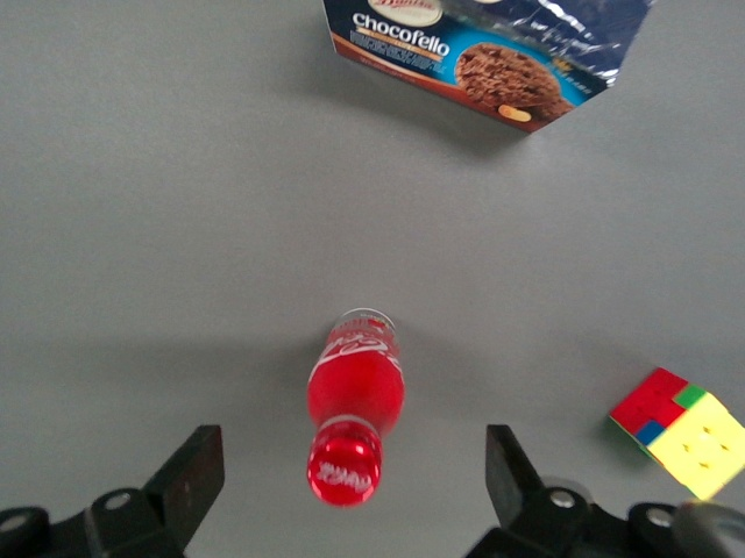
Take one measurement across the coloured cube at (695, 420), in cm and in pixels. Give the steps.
True span ≈ 5.7 cm
Edge pixels: (657, 461), (716, 398)
Span in the image = √((716 − 657)² + (461 − 398)²) = 86 px
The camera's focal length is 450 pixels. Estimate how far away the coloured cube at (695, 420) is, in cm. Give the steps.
Depth = focal length × true span ÷ span in the image = 450 × 5.7 ÷ 86 = 29.8 cm
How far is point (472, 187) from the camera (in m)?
0.334
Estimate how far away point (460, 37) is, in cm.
23.6
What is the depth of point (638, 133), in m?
0.329
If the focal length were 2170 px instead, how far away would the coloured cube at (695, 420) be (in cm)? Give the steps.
Depth = focal length × true span ÷ span in the image = 2170 × 5.7 ÷ 86 = 143.8 cm
